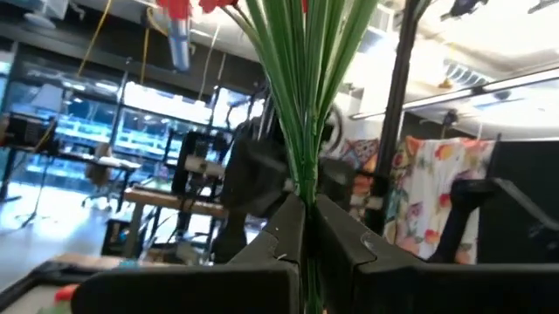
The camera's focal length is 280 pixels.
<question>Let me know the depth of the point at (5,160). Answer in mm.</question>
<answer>Roughly 3683 millimeters from the viewpoint.</answer>
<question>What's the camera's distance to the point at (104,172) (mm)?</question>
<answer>The camera is 4045 millimeters from the point at (104,172).</answer>
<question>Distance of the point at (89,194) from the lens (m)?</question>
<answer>Looks like 4.073 meters.</answer>
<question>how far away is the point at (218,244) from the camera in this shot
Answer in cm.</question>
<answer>The camera is 62.2 centimeters from the point at (218,244).</answer>
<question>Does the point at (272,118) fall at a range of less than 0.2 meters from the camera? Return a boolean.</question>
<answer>false</answer>
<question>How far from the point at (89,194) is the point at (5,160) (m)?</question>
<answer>Roughly 1.042 meters in a straight line.</answer>
